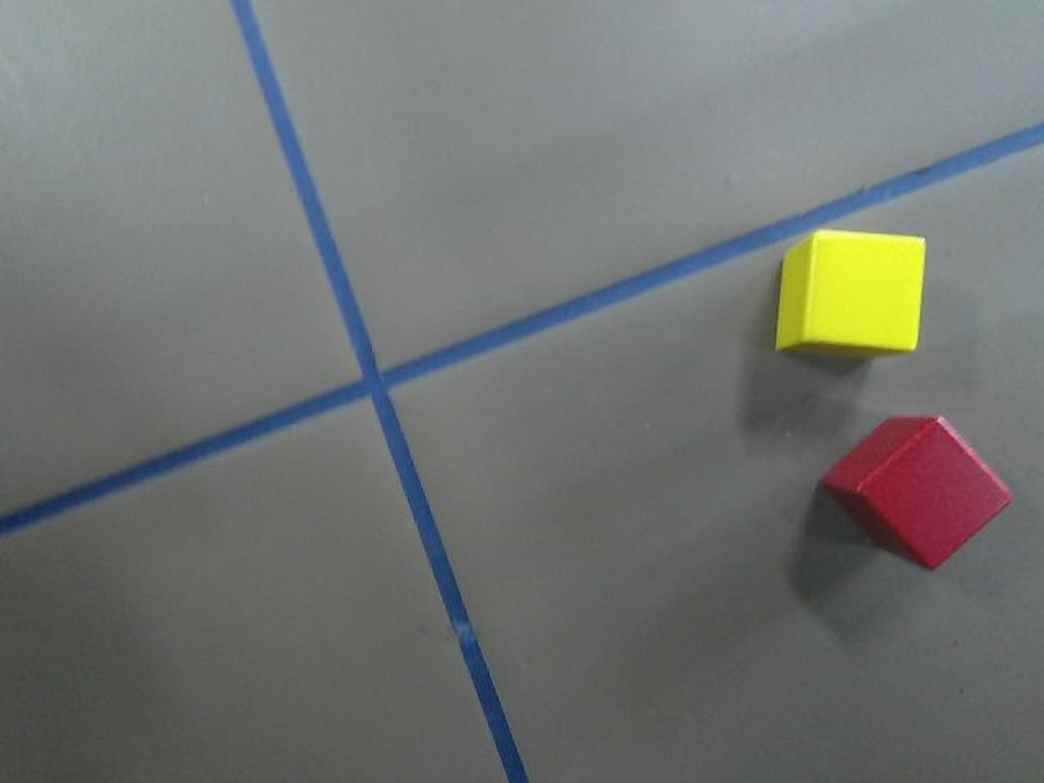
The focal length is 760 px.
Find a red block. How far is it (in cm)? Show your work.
Pixel: (919, 488)
Endpoints: (870, 436), (965, 540)
Size in the image = √((965 − 870)² + (540 − 436)²) = 141 px
Real size ≈ 6.2 cm
Depth = focal length × real size ÷ size in the image = 760 × 6.2 ÷ 141 = 33.4 cm
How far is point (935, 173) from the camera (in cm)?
37.5
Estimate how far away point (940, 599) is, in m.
0.369
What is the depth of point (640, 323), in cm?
38.1
